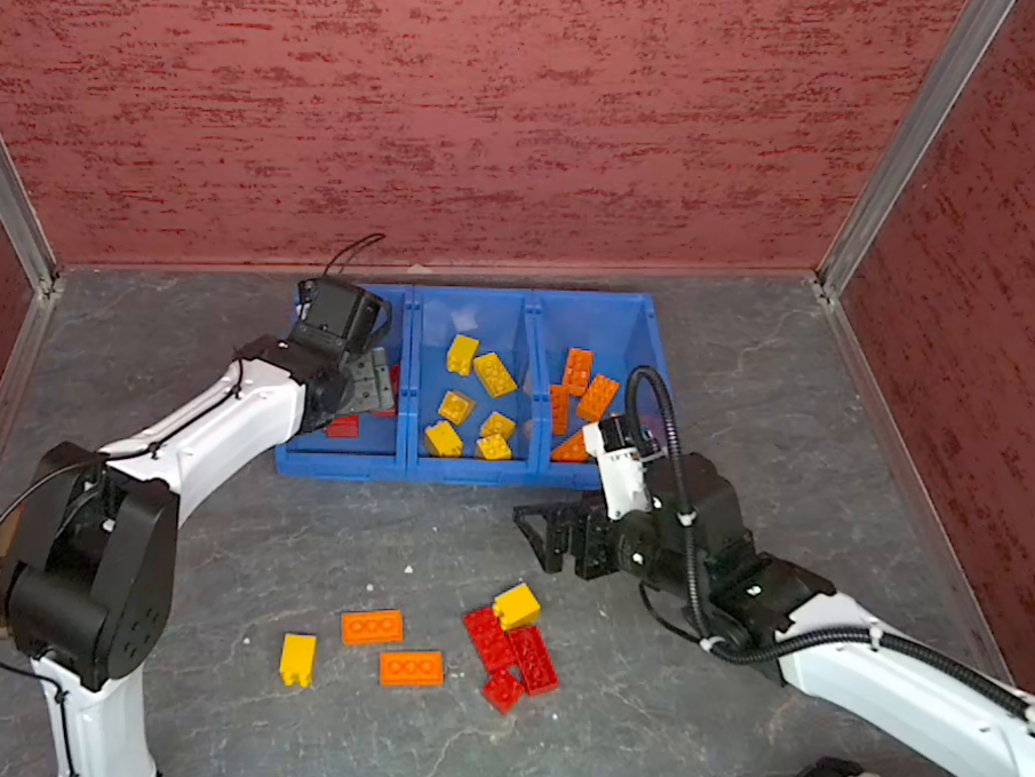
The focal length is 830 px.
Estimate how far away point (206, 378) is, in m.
1.12
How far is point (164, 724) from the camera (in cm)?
84.1
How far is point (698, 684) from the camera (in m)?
0.87
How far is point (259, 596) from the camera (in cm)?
92.6
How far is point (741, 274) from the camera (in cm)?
124.5
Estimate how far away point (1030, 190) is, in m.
0.89
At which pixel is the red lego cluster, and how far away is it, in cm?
(515, 660), 86.3 cm
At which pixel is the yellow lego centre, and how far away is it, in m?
(517, 607), 0.891 m
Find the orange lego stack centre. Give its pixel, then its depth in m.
(395, 668), 0.868 m
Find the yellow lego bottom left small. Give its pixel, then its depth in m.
(299, 655), 0.859 m
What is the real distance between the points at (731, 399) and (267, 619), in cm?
65.8
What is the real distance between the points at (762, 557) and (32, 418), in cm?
88.4
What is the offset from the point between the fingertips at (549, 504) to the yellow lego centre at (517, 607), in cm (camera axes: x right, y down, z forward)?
-2.8, 11.8, 3.7
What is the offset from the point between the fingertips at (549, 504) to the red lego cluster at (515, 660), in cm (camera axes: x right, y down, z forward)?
-3.4, 16.5, 0.9
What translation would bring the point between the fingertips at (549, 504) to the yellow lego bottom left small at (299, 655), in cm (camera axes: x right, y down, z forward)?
-25.9, 15.8, 0.5
